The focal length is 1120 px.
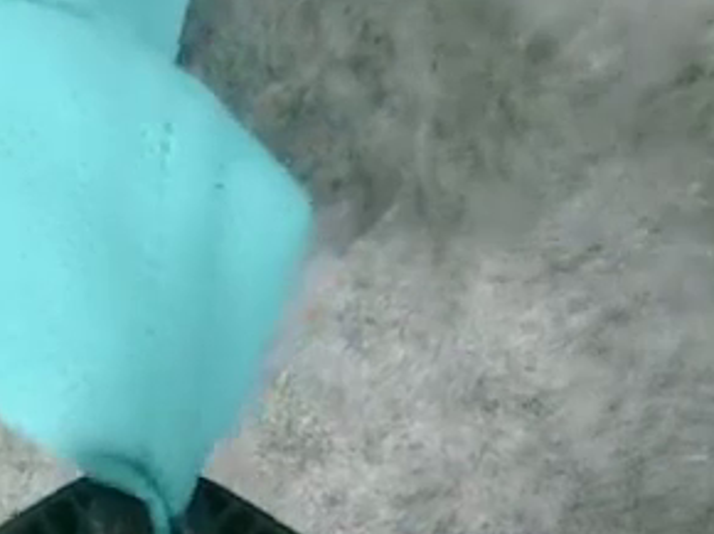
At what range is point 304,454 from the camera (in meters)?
0.231

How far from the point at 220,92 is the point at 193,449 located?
3.27 inches

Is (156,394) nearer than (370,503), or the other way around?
(156,394)

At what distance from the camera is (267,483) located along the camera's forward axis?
0.232m

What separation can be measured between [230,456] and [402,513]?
1.54 inches

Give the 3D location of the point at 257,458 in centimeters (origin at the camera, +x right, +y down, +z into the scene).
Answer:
(-2.1, 4.0, 23.0)

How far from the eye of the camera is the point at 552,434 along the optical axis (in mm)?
236

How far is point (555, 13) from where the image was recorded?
8.17 inches

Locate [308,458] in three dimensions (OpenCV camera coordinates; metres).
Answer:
(-0.010, 0.040, 0.231)

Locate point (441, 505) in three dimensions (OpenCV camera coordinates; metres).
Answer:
(0.018, 0.051, 0.239)

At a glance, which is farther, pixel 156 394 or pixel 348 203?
pixel 348 203

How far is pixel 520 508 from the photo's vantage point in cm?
24.1

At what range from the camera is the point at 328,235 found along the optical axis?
216 millimetres

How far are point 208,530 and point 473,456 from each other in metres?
0.123

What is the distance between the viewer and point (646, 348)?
232mm

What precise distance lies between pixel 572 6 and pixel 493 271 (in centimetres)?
5.1

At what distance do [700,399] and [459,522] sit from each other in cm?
5.5

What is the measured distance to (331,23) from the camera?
20.3cm

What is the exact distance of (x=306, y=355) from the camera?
22.4cm
